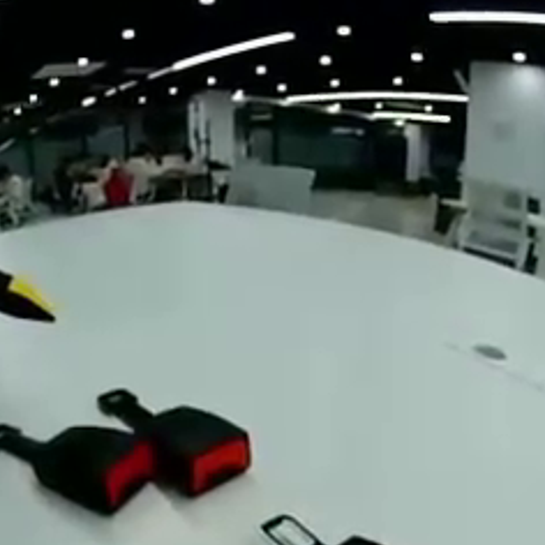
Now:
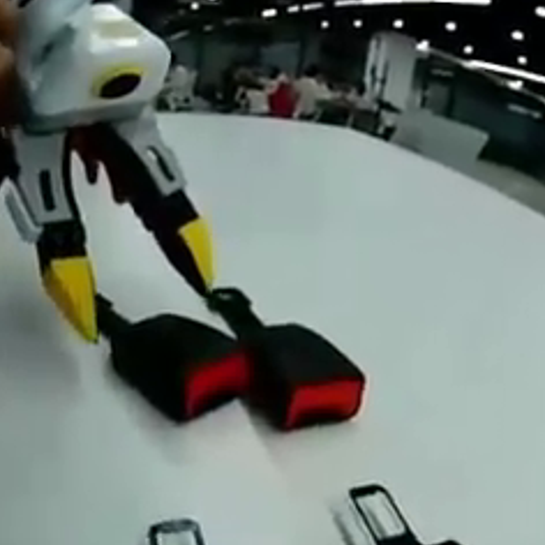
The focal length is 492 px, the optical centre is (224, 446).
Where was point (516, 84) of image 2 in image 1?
[333, 107]
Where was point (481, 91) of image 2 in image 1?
[302, 124]
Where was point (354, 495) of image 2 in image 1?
[266, 528]
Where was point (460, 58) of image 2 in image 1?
[276, 98]
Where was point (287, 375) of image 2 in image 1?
[185, 450]
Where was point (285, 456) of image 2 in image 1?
[201, 515]
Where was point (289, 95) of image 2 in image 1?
[123, 179]
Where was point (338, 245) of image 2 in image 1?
[198, 322]
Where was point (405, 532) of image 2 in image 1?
[314, 543]
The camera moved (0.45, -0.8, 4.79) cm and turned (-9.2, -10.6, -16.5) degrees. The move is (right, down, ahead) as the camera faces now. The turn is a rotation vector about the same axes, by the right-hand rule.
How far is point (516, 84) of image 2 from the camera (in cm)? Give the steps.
In image 1: (333, 107)
Lens distortion: too large to triangulate
Depth by eye ~ 378.4 cm
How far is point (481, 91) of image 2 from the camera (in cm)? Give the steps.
In image 1: (302, 124)
Lens distortion: too large to triangulate
Depth by eye ~ 401.1 cm
